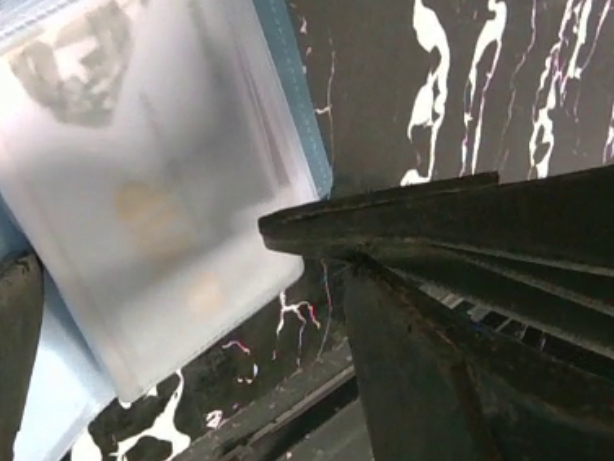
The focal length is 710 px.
(1) Quick sanity check: the spot at (518, 290) more than 190 mm out from the camera?
Solution: No.
(2) What's the straight distance from the spot at (497, 217) over to the spot at (394, 228), in mm? A rough figure will do.
Solution: 19
(3) Estimate the distance from the camera to the spot at (39, 399). Measure in mm. A rough figure will do.
Solution: 154
(4) How far would I have to move to get from the spot at (181, 122) to the spot at (606, 69) in a straight line, in mm? A rough figure will do.
Solution: 304
(5) Can you see whether the spot at (497, 217) or the spot at (184, 33) is farther from the camera?
Solution: spot at (184, 33)
(6) Could you estimate how much farther the spot at (181, 122) is from the camera than the spot at (394, 228), in mm? A rough figure will do.
Solution: 21
